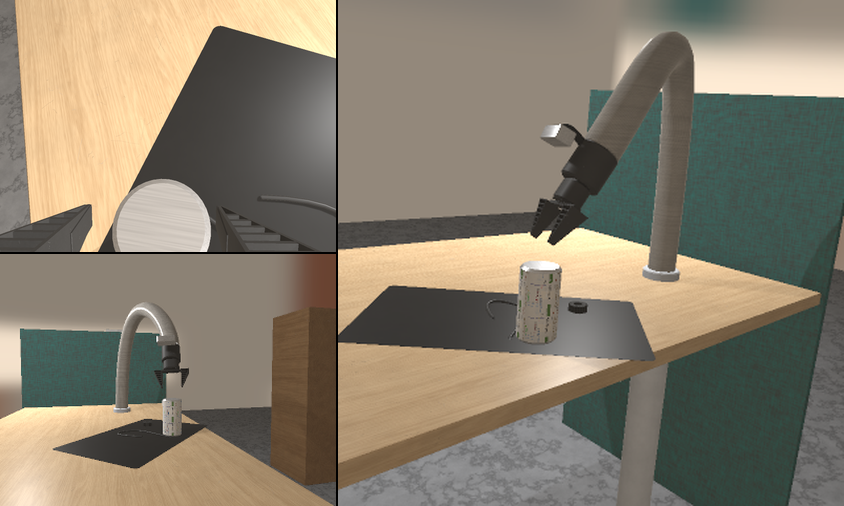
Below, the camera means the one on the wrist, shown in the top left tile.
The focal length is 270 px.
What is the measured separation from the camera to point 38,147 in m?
0.345

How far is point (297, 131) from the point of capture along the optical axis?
327 mm

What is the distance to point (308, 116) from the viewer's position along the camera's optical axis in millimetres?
334

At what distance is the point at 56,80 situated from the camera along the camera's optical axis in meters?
0.388

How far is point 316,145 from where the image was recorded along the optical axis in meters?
0.317

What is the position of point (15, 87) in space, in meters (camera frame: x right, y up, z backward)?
(-0.734, 0.188, -1.317)

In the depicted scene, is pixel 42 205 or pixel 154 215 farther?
pixel 42 205

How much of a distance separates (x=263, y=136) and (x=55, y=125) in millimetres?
265

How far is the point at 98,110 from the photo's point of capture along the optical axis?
36.1 cm

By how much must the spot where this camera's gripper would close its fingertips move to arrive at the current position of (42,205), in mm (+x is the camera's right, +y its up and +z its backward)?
(-136, -44, -172)

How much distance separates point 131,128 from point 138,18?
0.622 ft

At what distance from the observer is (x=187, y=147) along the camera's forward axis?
0.329 metres

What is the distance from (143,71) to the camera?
38.3 centimetres

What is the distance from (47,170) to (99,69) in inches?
6.14

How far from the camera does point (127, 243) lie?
0.175 m

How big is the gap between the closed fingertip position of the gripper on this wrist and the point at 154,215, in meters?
0.041

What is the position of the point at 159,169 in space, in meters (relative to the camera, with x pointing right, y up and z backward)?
(-0.010, -0.051, -0.320)

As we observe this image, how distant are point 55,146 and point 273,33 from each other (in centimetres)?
34.0

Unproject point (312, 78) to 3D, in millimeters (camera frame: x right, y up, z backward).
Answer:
(192, 64, -357)

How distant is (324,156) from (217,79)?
16.1cm

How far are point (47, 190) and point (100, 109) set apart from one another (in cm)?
11.7
